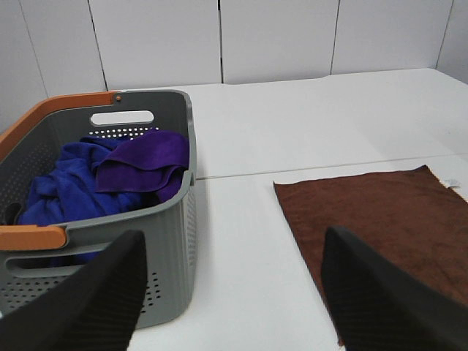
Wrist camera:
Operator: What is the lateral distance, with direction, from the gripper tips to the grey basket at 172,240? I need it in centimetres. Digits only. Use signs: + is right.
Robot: -6
